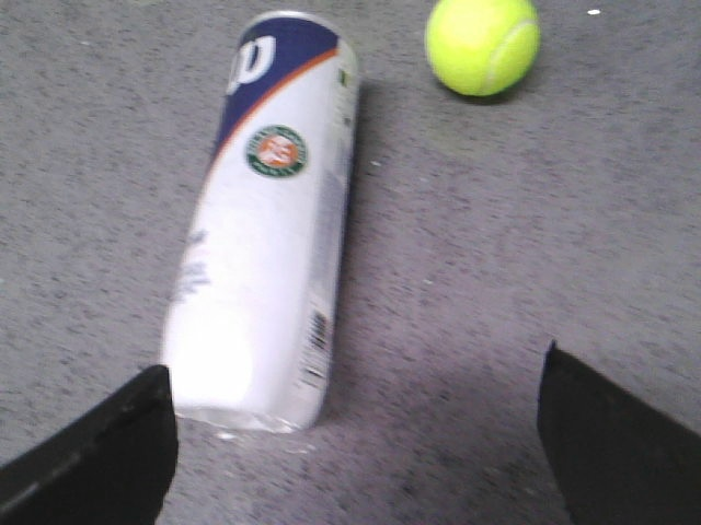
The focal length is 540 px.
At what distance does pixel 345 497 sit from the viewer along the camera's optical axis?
0.251 metres

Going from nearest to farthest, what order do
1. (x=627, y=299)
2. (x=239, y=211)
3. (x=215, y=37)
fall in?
(x=239, y=211) < (x=627, y=299) < (x=215, y=37)

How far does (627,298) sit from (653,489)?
23.7 centimetres

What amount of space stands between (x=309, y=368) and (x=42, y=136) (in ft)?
0.849

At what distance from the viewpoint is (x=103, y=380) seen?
28.1 centimetres

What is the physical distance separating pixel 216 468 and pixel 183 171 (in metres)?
0.179

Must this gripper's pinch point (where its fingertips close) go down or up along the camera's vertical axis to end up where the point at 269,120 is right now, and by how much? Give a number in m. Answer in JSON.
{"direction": "up", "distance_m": 0.095}

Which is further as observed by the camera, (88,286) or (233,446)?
(88,286)

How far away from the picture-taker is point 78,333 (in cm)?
29.4

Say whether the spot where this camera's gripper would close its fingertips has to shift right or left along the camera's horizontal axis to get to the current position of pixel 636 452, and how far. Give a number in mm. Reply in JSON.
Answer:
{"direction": "right", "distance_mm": 40}

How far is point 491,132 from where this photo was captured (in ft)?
1.127

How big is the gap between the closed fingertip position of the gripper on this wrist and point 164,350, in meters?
0.134

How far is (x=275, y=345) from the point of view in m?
0.220

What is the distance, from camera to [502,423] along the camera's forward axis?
26.2 cm

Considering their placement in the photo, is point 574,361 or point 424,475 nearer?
point 574,361

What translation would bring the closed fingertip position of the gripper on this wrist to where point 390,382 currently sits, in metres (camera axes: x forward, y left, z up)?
(0.158, -0.019, -0.035)

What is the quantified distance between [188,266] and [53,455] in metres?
0.164

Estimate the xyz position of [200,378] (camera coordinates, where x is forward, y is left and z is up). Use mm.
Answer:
(213, 57, -51)

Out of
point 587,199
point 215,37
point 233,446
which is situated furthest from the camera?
point 215,37

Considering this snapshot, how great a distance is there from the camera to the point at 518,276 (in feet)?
0.975

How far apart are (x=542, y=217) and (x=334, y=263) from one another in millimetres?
133

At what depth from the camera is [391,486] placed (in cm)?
25.2

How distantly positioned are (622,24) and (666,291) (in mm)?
205

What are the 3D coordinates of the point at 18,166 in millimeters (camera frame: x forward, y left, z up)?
(348, 211, 53)

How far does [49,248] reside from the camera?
1.046ft

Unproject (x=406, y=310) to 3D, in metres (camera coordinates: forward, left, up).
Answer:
(0.291, -0.032, -0.033)
